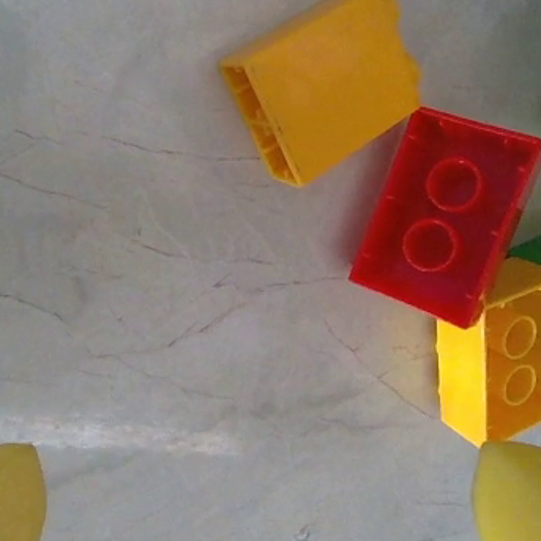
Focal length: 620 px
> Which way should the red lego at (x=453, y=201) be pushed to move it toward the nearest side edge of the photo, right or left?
right
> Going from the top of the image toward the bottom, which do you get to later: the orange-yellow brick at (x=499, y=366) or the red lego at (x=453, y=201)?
the orange-yellow brick
